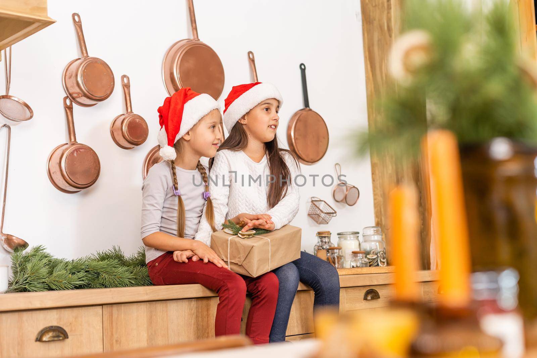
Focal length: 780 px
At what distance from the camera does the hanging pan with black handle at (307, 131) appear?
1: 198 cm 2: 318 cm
2
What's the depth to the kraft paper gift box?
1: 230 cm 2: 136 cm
1
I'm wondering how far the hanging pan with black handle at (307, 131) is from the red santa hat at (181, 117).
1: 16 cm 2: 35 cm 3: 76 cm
3
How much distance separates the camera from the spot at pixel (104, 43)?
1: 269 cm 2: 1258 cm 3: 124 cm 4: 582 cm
1
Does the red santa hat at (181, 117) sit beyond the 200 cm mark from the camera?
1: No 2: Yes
2
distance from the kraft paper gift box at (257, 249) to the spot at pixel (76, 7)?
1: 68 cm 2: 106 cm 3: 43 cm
2
